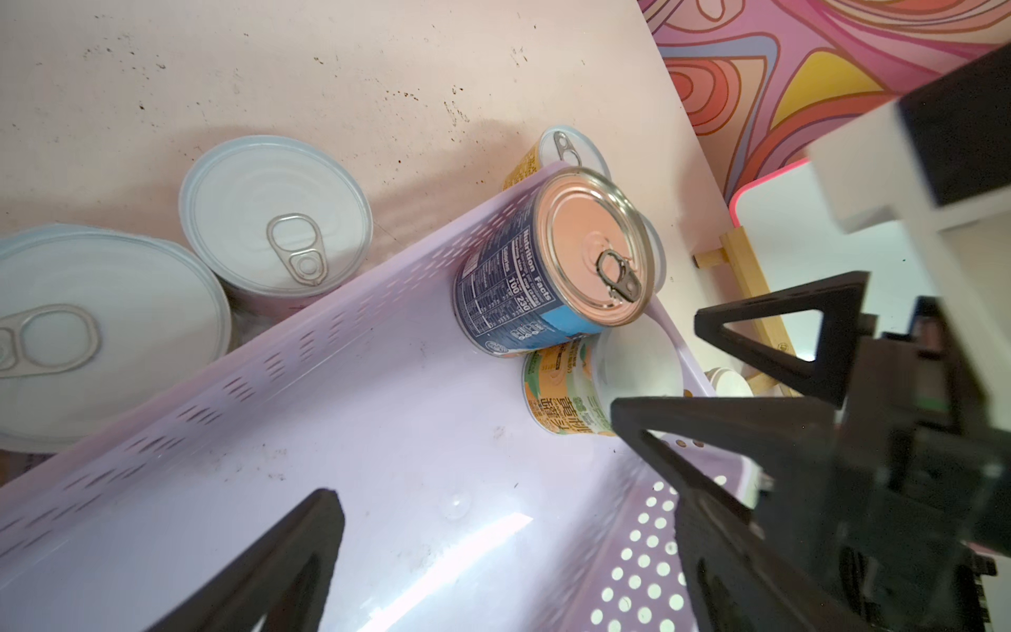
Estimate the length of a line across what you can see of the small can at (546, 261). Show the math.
Real size ≈ 13.1 cm
Opposite edges: (453, 292), (646, 229)
Size in pixels = √((646 − 453)² + (292 − 229)²) = 203 px
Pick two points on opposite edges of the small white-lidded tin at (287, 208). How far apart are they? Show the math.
Real size ≈ 7.3 cm
Opposite edges: (209, 266), (342, 168)
Size in pixels = √((342 − 209)² + (266 − 168)²) = 165 px
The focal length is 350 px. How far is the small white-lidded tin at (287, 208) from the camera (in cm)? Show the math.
Distance from the camera = focal length × real size ÷ size in pixels = 350 × 7.3 ÷ 165 = 15.5 cm
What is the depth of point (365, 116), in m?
0.262
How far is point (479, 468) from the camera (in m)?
0.240
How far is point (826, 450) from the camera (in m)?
0.102
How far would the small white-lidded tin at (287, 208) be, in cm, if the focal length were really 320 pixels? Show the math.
Distance from the camera = focal length × real size ÷ size in pixels = 320 × 7.3 ÷ 165 = 14.2 cm
